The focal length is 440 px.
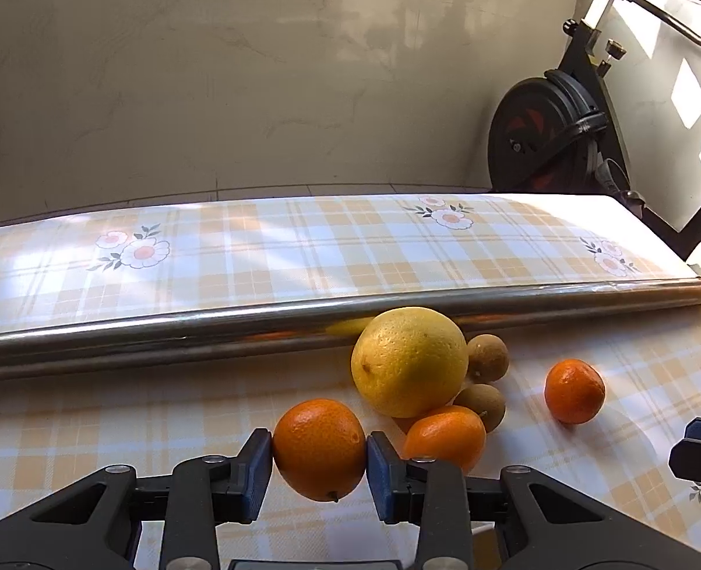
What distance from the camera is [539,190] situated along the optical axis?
1.16 meters

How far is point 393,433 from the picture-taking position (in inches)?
8.47

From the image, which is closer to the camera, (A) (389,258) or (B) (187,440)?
(B) (187,440)

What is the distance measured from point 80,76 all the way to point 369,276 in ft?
3.93

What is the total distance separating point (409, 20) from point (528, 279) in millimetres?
1156

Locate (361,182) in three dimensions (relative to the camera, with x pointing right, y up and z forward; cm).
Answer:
(4.1, 35.5, 148.2)

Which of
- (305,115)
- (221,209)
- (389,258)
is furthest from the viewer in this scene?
(305,115)

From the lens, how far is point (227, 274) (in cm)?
29.8

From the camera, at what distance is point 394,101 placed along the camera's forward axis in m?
1.33

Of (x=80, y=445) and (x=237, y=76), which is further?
(x=237, y=76)

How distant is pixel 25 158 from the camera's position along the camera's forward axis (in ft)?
3.45

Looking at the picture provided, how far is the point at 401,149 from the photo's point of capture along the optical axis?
1.44 m

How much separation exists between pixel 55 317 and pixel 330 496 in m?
0.23

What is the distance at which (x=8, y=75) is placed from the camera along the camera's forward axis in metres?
0.88

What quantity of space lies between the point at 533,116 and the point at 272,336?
1212 millimetres

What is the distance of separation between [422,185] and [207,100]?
0.80 metres

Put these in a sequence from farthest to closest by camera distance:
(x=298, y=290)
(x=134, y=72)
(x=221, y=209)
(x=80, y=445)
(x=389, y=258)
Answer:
(x=134, y=72) > (x=221, y=209) > (x=389, y=258) > (x=298, y=290) > (x=80, y=445)

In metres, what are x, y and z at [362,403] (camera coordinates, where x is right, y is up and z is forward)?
(0.007, -0.063, 0.227)

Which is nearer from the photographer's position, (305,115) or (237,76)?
(237,76)

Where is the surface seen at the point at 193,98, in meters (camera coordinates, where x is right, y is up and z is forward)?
(-0.448, 0.562, 1.145)

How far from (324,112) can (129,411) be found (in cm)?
125.1

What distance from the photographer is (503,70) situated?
133.8cm

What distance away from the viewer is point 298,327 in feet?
0.77
